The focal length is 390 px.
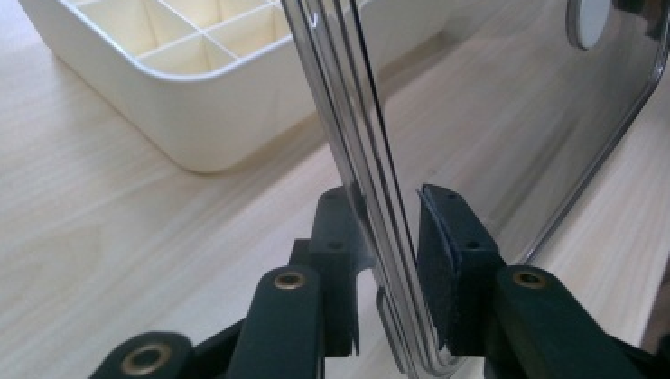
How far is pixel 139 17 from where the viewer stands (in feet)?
0.879

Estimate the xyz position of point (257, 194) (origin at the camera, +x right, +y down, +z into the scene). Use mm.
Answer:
(-46, 3, 235)

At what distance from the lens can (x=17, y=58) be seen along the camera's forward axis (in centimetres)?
27.5

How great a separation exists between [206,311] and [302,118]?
5.41 inches

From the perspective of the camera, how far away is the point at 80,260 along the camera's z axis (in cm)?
19.9

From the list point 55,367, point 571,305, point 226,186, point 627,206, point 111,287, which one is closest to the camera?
point 571,305

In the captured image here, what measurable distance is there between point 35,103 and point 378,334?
25.2cm

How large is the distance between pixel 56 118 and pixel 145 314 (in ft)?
0.480

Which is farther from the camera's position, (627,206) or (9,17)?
(9,17)

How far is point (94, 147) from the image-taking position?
0.787ft

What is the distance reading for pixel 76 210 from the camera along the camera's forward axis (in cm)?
21.4

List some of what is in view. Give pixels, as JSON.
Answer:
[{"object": "lid", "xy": [510, 112]}]

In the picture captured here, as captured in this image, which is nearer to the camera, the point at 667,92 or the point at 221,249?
the point at 221,249

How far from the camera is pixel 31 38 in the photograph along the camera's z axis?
0.945 feet

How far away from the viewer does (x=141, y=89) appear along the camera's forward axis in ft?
0.626

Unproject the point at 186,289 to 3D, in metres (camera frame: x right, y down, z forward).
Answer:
(-0.073, 0.050, 0.197)

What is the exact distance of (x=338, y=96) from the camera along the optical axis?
7.3 centimetres

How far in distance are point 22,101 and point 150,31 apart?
0.091m
